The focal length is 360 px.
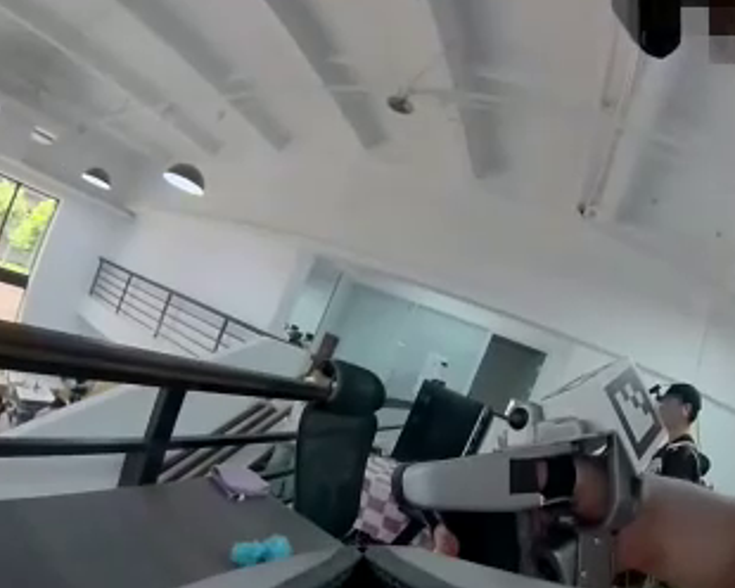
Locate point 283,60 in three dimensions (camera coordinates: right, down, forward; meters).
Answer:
(-0.718, -2.074, 2.949)

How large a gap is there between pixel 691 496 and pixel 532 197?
3541 mm

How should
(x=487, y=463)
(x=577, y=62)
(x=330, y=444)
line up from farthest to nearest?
(x=577, y=62) > (x=330, y=444) > (x=487, y=463)

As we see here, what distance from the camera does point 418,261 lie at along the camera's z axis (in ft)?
11.256

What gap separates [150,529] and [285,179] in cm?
406.2

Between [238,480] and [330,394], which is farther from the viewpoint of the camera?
[330,394]

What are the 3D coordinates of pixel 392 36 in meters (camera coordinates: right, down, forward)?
(0.174, -1.878, 2.416)

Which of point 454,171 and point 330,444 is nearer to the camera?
point 330,444

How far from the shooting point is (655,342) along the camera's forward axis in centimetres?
261.5

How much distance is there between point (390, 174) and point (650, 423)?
3.816m

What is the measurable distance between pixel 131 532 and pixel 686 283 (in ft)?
13.215

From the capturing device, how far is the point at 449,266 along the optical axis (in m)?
3.340

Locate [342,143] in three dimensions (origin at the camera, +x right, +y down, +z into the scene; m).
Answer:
(-0.257, -1.594, 3.750)

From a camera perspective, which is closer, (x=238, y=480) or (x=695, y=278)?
(x=238, y=480)

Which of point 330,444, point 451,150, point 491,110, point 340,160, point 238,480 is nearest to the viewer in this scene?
point 238,480

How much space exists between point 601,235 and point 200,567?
368.8 cm

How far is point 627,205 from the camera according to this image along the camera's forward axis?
2.733 meters

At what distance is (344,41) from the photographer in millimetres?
2612

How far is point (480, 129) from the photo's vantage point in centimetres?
287.4

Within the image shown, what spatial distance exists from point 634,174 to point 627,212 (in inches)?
19.40

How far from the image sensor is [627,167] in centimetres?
237.6

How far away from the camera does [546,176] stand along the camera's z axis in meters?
2.963

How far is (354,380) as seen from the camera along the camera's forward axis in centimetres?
117.6
